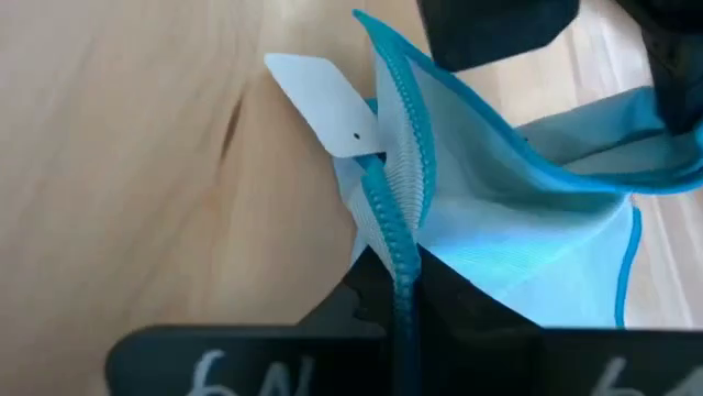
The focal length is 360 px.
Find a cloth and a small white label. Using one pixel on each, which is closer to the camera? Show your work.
Cloth: pixel (509, 196), depth ≈ 16.2 cm
Small white label: pixel (337, 114), depth ≈ 13.4 cm
Compare the depths: 13.4 < 16.2
Closer: small white label
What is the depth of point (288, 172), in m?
0.123
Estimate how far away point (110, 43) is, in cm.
10.5
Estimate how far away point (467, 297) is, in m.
0.070
